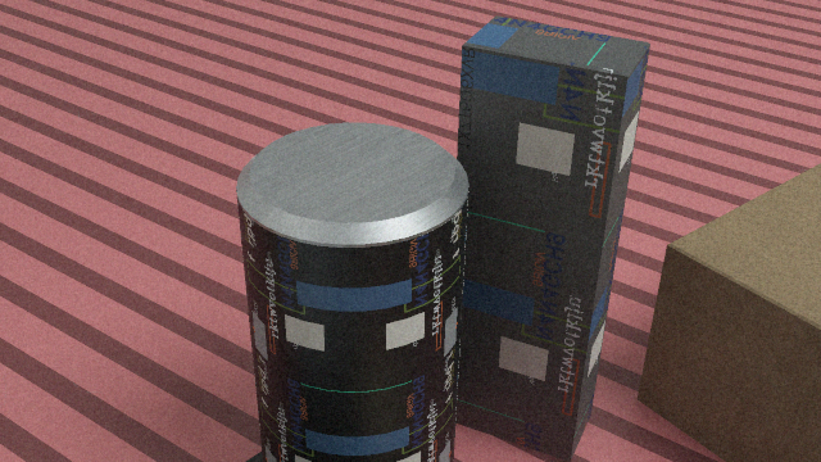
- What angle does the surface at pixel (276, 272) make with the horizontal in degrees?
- 90°
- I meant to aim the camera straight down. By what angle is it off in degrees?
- 57°
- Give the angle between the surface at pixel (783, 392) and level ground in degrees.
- 90°
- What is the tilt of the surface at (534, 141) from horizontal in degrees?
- 90°
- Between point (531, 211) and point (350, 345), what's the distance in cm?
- 7.4 centimetres
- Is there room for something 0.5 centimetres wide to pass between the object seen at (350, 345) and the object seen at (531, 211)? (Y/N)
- Y
